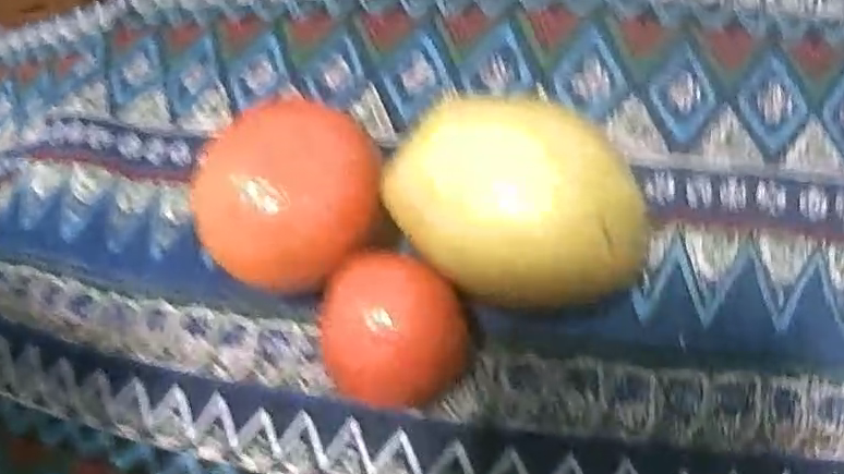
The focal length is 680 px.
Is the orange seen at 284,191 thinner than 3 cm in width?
No
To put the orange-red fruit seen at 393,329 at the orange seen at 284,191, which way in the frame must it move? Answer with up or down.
up
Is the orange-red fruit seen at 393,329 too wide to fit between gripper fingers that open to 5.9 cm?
No
